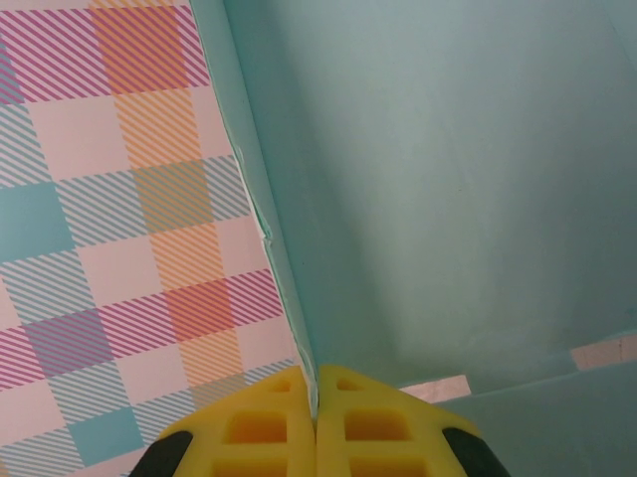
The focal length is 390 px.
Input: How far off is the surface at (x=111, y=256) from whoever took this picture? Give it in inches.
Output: Around 20.1 inches
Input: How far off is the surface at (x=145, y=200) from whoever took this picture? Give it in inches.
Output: Around 19.7 inches
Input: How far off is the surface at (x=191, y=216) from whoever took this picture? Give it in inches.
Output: Around 20.7 inches
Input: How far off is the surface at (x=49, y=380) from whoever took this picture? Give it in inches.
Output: Around 21.1 inches
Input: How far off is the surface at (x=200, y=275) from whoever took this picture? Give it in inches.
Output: Around 22.0 inches
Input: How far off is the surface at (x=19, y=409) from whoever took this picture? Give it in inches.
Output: Around 21.2 inches
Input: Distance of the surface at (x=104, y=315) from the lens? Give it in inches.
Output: Around 21.0 inches
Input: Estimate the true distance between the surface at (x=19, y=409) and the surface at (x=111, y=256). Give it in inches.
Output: Around 10.2 inches
